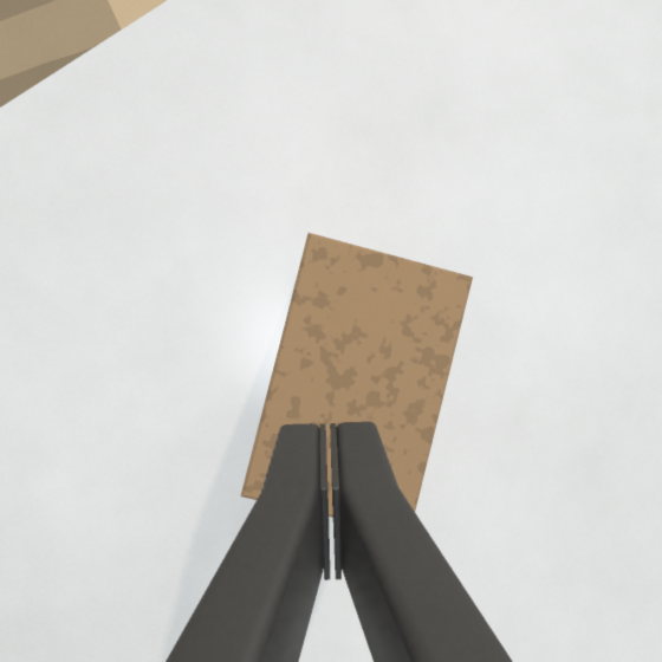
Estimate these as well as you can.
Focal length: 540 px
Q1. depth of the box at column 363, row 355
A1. I'd estimate 5.2 inches.

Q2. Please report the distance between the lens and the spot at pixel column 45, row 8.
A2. Estimated at 7.6 inches.

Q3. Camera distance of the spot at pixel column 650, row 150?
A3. 8.3 inches or so.

